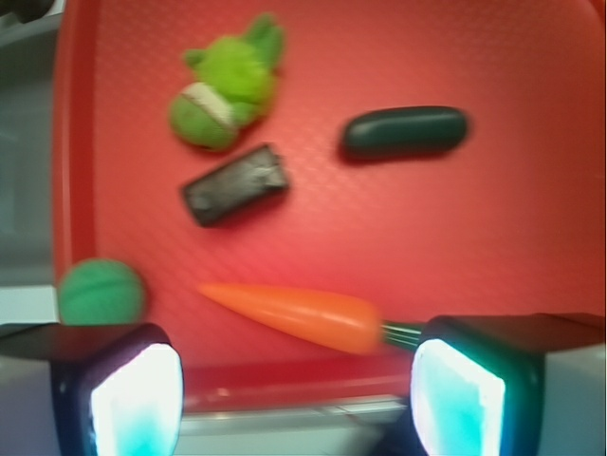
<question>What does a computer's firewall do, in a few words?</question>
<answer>Blocks unwanted network traffic</answer>
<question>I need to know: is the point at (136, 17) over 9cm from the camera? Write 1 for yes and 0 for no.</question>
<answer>1</answer>
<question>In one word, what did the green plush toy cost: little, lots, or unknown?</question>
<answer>Unknown</answer>
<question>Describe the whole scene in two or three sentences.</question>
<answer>A red tray with a textured surface holds several small items, including an orange carrot, a green ball, a green plush toy, a dark rounded object and a small dark block. Two glowing gripper fingers reach in from the bottom of the view. Grey surfaces are visible beyond the tray's edges.</answer>
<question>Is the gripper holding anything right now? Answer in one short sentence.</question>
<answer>No, the gripper's jaws are open with nothing held between them.</answer>
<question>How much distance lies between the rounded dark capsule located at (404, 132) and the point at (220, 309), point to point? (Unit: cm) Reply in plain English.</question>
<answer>The 3D distance between the rounded dark capsule located at (404, 132) and the point at (220, 309) comes to 14.5cm.</answer>
